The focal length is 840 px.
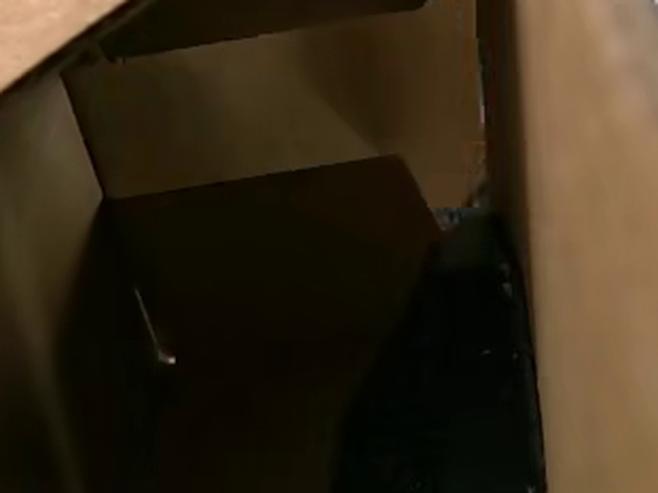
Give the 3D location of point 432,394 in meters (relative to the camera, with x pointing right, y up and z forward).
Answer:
(0.008, -0.011, 0.065)

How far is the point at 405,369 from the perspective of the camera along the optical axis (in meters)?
0.068

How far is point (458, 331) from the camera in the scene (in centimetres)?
6.8

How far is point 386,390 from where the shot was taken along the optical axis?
6.8 centimetres

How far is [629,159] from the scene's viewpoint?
0.179 ft

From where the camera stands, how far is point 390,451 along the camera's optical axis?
6.3 cm

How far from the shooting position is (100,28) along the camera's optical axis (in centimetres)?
5.4

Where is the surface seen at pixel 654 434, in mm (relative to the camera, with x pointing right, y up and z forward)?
(22, -13, 54)

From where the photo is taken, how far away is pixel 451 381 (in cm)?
6.5

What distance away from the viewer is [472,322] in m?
0.069

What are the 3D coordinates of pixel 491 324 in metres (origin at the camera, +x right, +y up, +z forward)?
(0.013, -0.006, 0.068)

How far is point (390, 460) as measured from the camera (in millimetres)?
63
